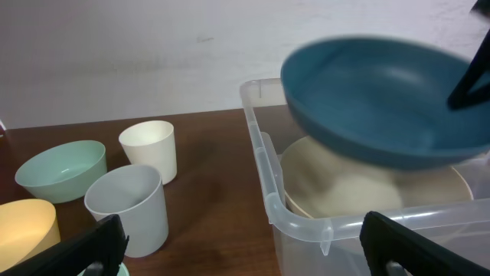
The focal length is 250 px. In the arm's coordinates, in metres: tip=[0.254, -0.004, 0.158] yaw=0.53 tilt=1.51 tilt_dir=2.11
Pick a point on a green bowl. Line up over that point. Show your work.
Green bowl: pixel (58, 173)
Where the gripper would land: below the picture
Gap right in the picture: about -0.324 m
Gap up in the picture: about 0.262 m
Picture right, in the arm's axes = (cos(yaw), sin(yaw)) = (cos(0.53), sin(0.53)) = (0.863, 0.506)
Picture up, in the arm's axes = (-sin(yaw), cos(yaw)) = (-0.506, 0.863)
Move = gap right * picture right + gap up * picture up = -0.324 * (0.863, 0.506) + 0.262 * (-0.506, 0.863) = (-0.412, 0.062) m
New position = tip + move = (0.254, -0.004) + (-0.412, 0.062) = (-0.158, 0.058) m
Distance to move = sqrt((-0.412)^2 + 0.062^2) = 0.417 m
Lined up before the move (within 0.02 m)? 0.417 >= 0.02, so no
